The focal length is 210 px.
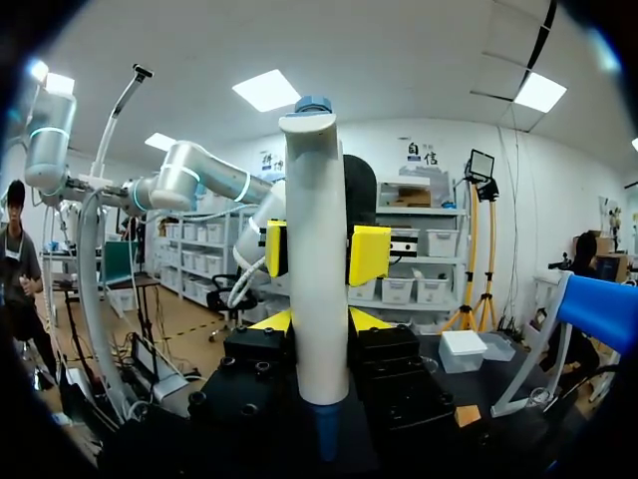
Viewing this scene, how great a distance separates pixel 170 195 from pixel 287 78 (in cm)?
195.5

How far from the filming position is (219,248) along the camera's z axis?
2.73m

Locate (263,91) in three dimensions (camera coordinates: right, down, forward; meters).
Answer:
(-0.644, -1.535, 1.842)

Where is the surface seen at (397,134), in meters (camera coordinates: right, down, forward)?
(0.904, -1.206, 2.259)

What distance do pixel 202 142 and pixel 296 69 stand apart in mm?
2398

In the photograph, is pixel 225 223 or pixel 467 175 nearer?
pixel 467 175

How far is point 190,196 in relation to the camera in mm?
467

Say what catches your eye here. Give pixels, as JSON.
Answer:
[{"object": "pipette", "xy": [314, 199]}]

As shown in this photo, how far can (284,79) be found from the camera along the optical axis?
1.67 m

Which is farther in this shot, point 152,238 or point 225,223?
point 152,238

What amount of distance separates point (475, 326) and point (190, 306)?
3400 mm

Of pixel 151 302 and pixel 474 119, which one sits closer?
pixel 474 119

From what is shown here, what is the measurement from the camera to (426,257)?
1.61 m

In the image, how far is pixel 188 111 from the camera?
6.817 feet

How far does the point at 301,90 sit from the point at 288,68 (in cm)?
37.2

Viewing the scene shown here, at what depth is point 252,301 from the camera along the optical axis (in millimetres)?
1770

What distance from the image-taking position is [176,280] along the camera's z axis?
2853 mm

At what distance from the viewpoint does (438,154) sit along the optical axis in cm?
208.0
